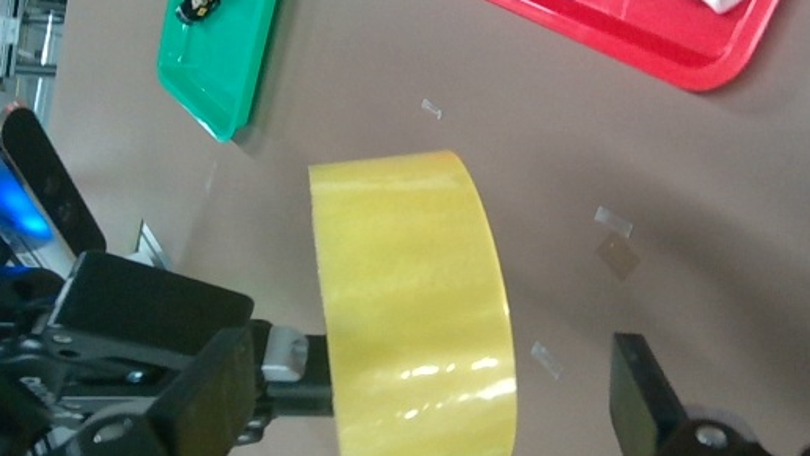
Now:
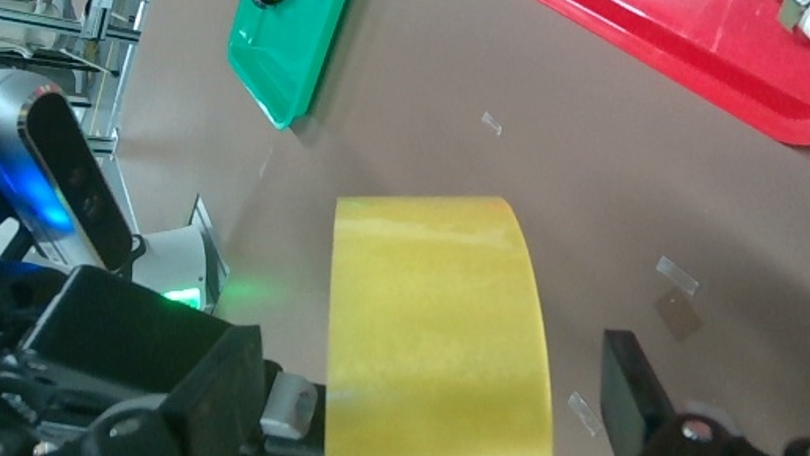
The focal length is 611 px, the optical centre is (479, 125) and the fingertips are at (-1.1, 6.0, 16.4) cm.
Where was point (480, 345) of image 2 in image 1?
[445, 261]
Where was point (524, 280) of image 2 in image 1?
[475, 210]
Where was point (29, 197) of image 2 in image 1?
[5, 208]
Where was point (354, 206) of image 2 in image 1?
[326, 169]
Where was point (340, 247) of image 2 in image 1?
[320, 203]
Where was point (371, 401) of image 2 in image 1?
[364, 321]
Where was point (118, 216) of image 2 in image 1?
[92, 221]
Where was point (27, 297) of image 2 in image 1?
[29, 293]
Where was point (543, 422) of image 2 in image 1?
[501, 322]
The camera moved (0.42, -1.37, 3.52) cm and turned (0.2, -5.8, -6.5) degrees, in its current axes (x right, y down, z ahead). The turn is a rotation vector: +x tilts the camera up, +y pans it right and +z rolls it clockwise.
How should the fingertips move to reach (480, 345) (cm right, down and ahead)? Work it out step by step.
In image 1: (445, 261)
Lens distortion: small
Corrected for the turn = (445, 261) rotated by (-0.2, 5.8, 6.5) degrees = (491, 262)
Disparity in y = 262 − 345 = -83 px
Pixels from centre = 262 − 125 = 137 px
Depth = (focal length × move down − pixels from centre × move ahead) / disparity = (611 × (-1.37) − 137 × 3.52) / (-83) = (-837.07 − 482.24) / (-83) = -1319.31 / (-83) = 15.9 cm
Right of the camera = (x − centre x) × depth / focal length = (480 − 479) × 15.9 / 611 = 0.0 cm
Down from the camera = (y − centre y) × depth / focal length = (345 − 125) × 15.9 / 611 = 5.7 cm
Offset = (right, down, depth) − fingertips = (0.0, 5.7, 15.9) − (-1.1, 6.0, 16.4) = (1.1, -0.3, -0.5) cm
Would closing now pinch that exact spot? yes
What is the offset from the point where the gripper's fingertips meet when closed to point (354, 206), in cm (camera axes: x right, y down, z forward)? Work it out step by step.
In image 1: (326, 169)
Lens distortion: small
Corrected for the turn = (326, 169) rotated by (-0.2, 5.8, 6.5) degrees = (386, 156)
Disparity in y = 156 − 206 = -50 px
Pixels from centre = 156 − 125 = 31 px
Depth = (focal length × move down − pixels from centre × move ahead) / disparity = (611 × (-1.37) − 31 × 3.52) / (-50) = (-837.07 − 109.12) / (-50) = -946.19 / (-50) = 18.9 cm
Right of the camera = (x − centre x) × depth / focal length = (354 − 479) × 18.9 / 611 = -3.9 cm
Down from the camera = (y − centre y) × depth / focal length = (206 − 125) × 18.9 / 611 = 2.5 cm
Offset = (right, down, depth) − fingertips = (-3.9, 2.5, 18.9) − (-1.1, 6.0, 16.4) = (-2.8, -3.5, 2.5) cm
Would closing now pinch that exact spot? no
